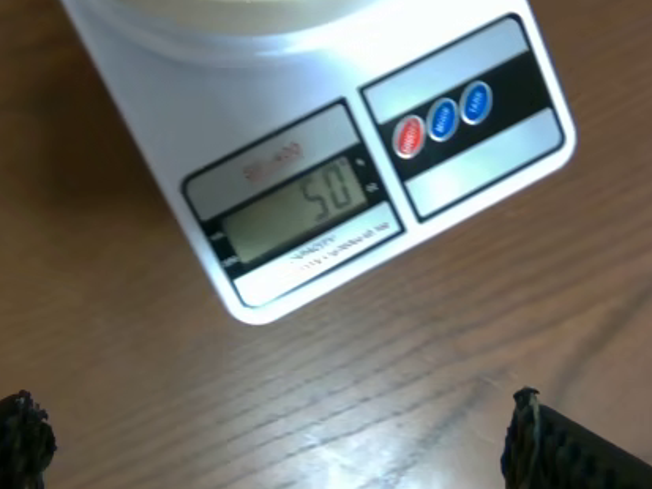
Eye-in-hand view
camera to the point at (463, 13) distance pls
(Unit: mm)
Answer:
about 192 mm
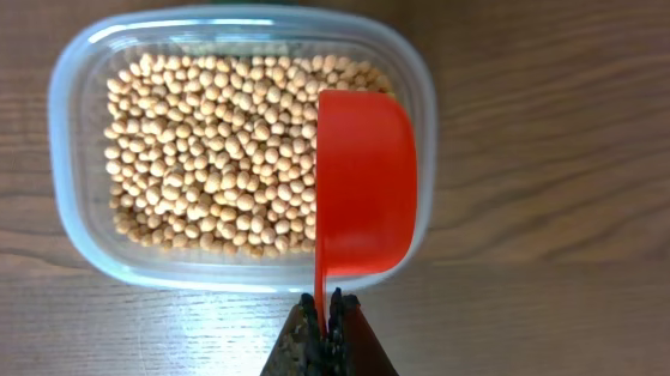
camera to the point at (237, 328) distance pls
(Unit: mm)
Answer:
about 249 mm
